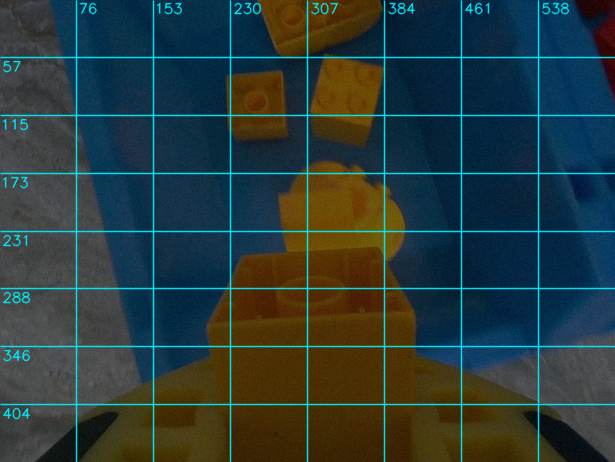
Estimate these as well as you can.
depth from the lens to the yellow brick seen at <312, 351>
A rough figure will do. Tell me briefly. Somewhere near 2 in.
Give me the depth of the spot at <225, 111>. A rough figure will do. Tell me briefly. It's 9 in away.
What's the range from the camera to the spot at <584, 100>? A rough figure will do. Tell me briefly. 4 in, roughly.
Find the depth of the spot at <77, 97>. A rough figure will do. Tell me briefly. Depth: 5 in.
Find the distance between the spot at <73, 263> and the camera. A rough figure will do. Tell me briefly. 9 in.
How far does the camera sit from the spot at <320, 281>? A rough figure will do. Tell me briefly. The spot at <320, 281> sits about 3 in away.
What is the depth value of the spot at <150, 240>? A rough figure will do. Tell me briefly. It's 5 in away.
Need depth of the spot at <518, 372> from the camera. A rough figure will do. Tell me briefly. Maybe 9 in.
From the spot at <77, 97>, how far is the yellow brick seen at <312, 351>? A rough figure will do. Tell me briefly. Around 5 in.
